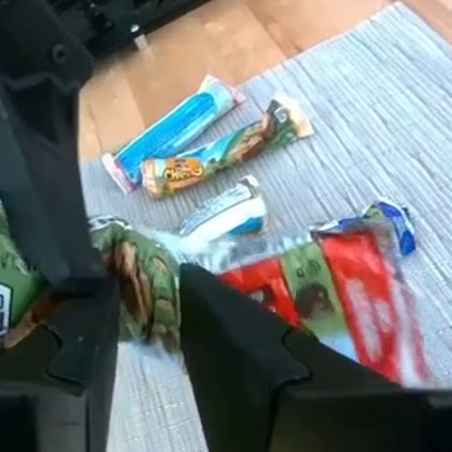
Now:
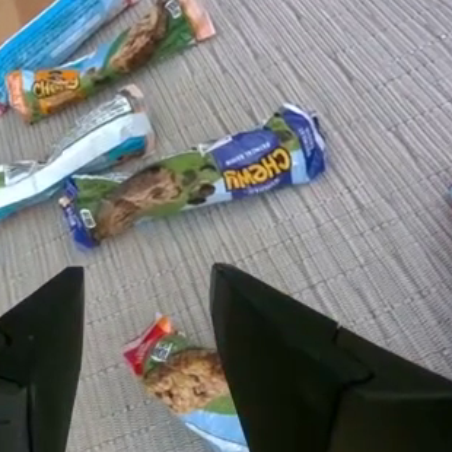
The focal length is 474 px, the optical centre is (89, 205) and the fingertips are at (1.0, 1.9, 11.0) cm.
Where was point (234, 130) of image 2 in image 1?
[335, 213]
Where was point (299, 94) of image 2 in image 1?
[388, 185]
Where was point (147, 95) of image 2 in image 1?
[260, 182]
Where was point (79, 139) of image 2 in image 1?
[209, 218]
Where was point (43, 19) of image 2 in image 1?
[169, 119]
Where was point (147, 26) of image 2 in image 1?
[260, 129]
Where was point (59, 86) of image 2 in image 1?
[185, 173]
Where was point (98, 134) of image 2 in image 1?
[225, 215]
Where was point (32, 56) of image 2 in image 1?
[160, 146]
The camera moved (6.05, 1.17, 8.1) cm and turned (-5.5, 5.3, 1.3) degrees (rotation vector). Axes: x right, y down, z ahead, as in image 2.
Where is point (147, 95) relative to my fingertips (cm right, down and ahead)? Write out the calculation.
Same point in image 1: (260, 182)
Lens distortion: small
Corrected for the turn = (260, 182) rotated by (5.5, -5.3, -1.3) degrees = (212, 134)
Parallax in x = 212 - 147 = 65 px
Pixels from centre = 212 - 89 = 123 px
Depth = (focal length * move right - pixels from centre * move ahead) / parallax = (474 * 6.05 - 123 * 8.1) / 65 = (2867.7 - 996.3) / 65 = 1871.4 / 65 = 28.8 cm
Right of the camera = (x - centre x) * depth / focal length = (147 - 89) * 28.8 / 474 = 3.5 cm
Down from the camera = (y - centre y) * depth / focal length = (95 - 205) * 28.8 / 474 = -6.7 cm
From the fingertips = (right, down, depth) - fingertips = (3.5, -6.7, 28.8) - (1.0, 1.9, 11.0) = (2.5, -8.6, 17.8) cm
Is that point where the fingertips would close? no
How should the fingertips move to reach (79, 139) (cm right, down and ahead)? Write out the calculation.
Same point in image 1: (209, 218)
Lens distortion: small
Corrected for the turn = (209, 218) rotated by (5.5, -5.3, -1.3) degrees = (163, 170)
Parallax in x = 163 - 79 = 84 px
Pixels from centre = 163 - 89 = 74 px
Depth = (focal length * move right - pixels from centre * move ahead) / parallax = (474 * 6.05 - 74 * 8.1) / 84 = (2867.7 - 599.4) / 84 = 2268.3 / 84 = 27.0 cm
Right of the camera = (x - centre x) * depth / focal length = (79 - 89) * 27.0 / 474 = -0.6 cm
Down from the camera = (y - centre y) * depth / focal length = (139 - 205) * 27.0 / 474 = -3.8 cm
From the fingertips = (right, down, depth) - fingertips = (-0.6, -3.8, 27.0) - (1.0, 1.9, 11.0) = (-1.6, -5.7, 16.0) cm
Is that point where the fingertips would close? no
